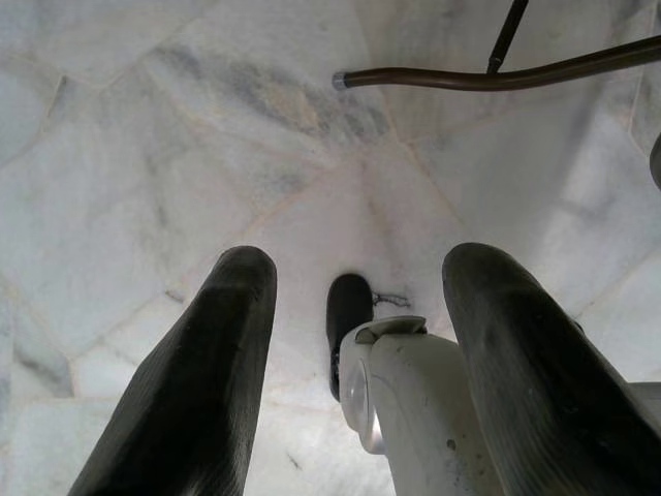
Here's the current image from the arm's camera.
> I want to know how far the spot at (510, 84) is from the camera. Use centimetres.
The depth is 48.5 cm.
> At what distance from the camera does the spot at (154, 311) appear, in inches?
It's roughly 25.7 in from the lens.
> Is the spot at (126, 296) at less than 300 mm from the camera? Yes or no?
no
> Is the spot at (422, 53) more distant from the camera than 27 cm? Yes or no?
yes
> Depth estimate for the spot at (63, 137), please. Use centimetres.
Somewhere near 65.3 cm.
